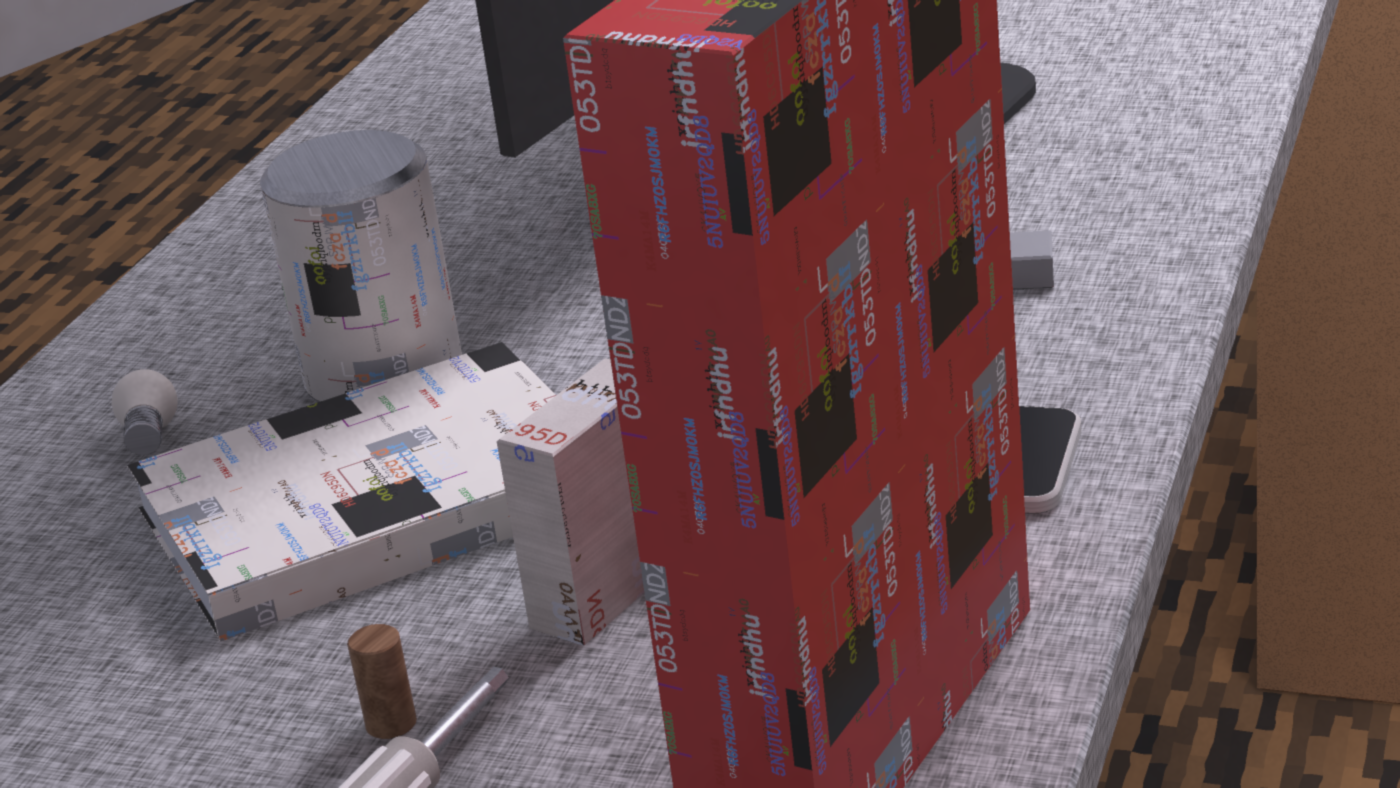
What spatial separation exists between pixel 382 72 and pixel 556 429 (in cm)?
62.2

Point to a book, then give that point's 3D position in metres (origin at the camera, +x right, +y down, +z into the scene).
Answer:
(340, 490), at (-0.148, 0.040, 1.017)

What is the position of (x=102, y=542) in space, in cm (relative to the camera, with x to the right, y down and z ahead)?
(-25.3, 6.3, 104.5)

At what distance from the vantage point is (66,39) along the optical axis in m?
4.254

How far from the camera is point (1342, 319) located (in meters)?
2.128

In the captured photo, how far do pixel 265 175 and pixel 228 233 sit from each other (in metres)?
0.223

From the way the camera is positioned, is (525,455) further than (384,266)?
No

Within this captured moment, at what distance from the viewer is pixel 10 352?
10.736 feet

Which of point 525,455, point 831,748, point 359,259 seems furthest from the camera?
point 359,259

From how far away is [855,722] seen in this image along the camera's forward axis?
799 millimetres

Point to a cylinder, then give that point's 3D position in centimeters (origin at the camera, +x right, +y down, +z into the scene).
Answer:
(382, 681), at (-11.4, 10.3, 88.9)

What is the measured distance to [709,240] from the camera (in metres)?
0.693

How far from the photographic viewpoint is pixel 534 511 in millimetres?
918

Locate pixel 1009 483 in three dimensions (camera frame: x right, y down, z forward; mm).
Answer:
(111, 32, 887)

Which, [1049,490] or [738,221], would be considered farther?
[1049,490]

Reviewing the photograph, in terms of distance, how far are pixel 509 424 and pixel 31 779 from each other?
25.3 centimetres

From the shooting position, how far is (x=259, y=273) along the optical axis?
125.9 cm

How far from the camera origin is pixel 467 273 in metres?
1.232

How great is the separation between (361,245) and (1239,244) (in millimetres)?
413
